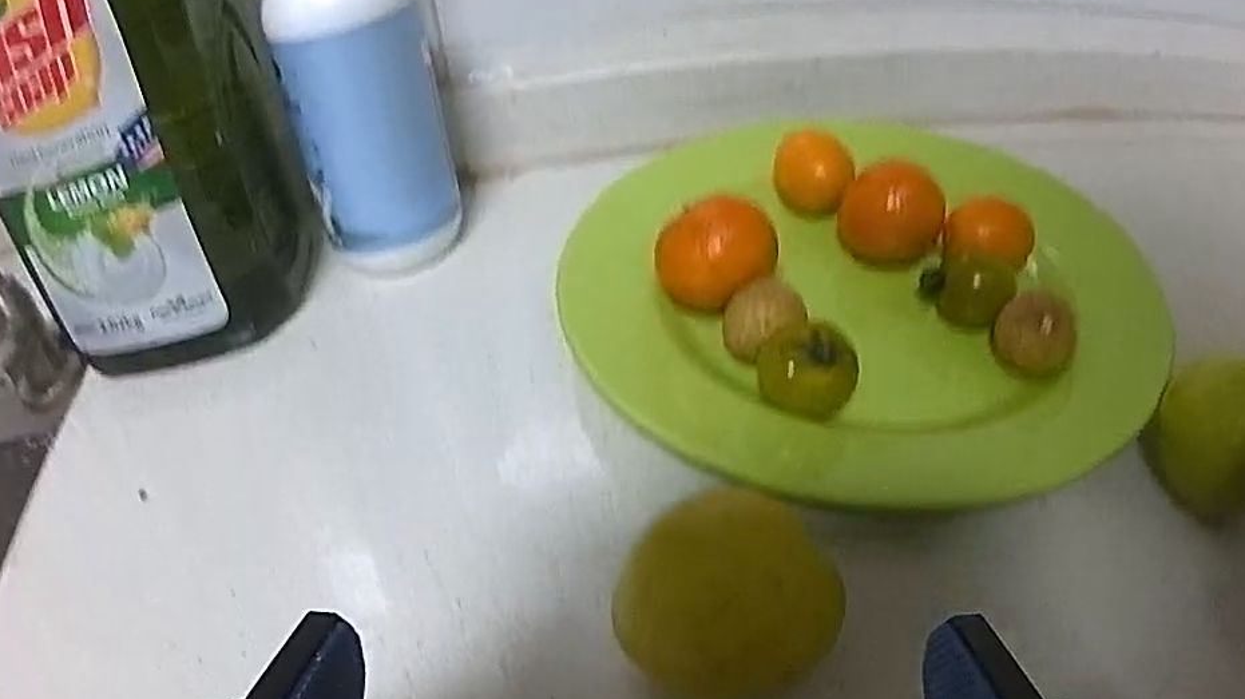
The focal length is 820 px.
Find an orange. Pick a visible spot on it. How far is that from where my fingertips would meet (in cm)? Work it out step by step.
Where the fingertips would meet: at (641, 617), depth: about 13.1 cm
Orange: at (716, 246), depth: about 26.3 cm
Forward = object depth - fingertip depth = 26.3 - 13.1 = 13.2 cm
Right of the fingertips: about 2.4 cm
Down from the fingertips: about -8.6 cm
Straight-line distance = sqrt(forward^2 + right^2 + down^2) = sqrt(13.2^2 + 2.4^2 + (-8.6)^2) = 15.9 cm
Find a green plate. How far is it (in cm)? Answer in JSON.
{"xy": [938, 428], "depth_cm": 23.6}
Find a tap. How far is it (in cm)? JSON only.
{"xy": [18, 344], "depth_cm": 29.7}
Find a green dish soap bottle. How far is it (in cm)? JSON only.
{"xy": [114, 96], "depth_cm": 21.7}
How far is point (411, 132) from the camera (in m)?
0.292
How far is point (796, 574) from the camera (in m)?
0.165
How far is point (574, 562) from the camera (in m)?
0.222
